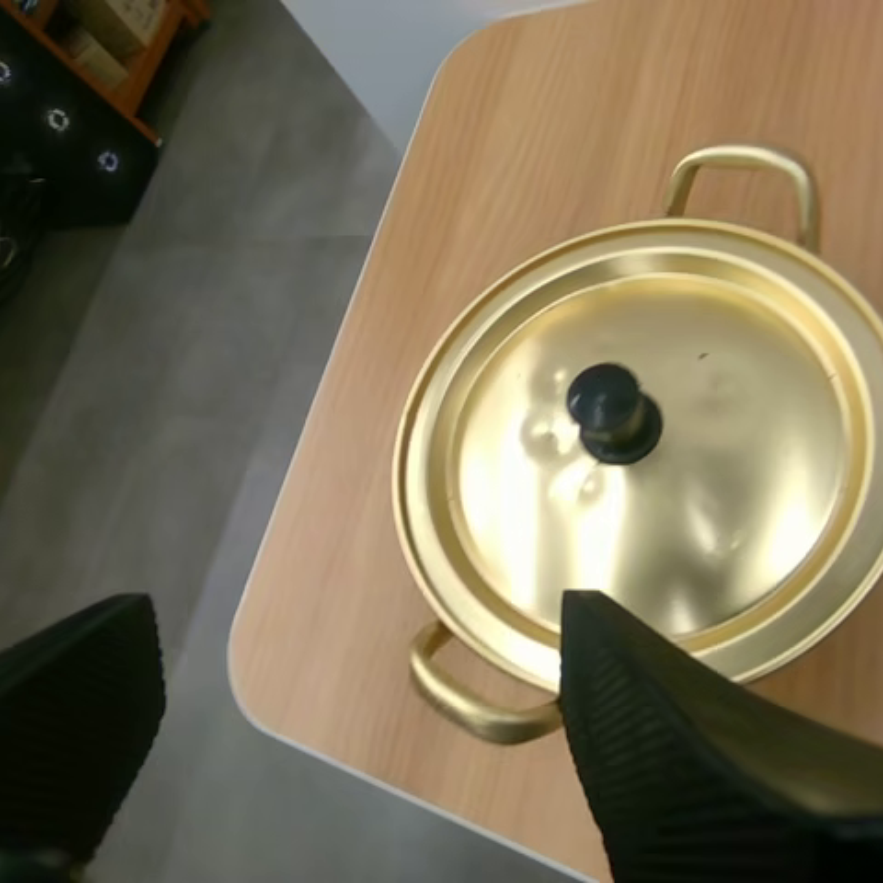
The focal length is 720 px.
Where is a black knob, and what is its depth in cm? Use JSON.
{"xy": [617, 418], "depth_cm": 21.5}
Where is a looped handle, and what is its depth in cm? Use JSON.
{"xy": [723, 155], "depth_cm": 24.6}
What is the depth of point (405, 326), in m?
0.405
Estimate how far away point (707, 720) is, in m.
0.070
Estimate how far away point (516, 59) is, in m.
0.442
